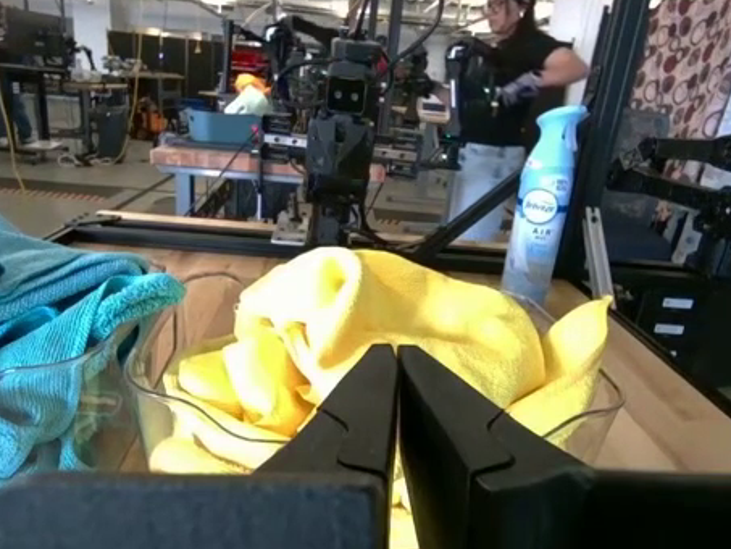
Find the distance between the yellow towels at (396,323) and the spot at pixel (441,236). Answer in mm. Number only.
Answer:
518
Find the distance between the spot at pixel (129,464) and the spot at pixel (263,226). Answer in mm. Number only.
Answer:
557
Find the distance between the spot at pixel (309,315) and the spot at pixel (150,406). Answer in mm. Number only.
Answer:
103
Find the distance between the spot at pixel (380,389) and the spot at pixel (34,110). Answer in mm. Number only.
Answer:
5386
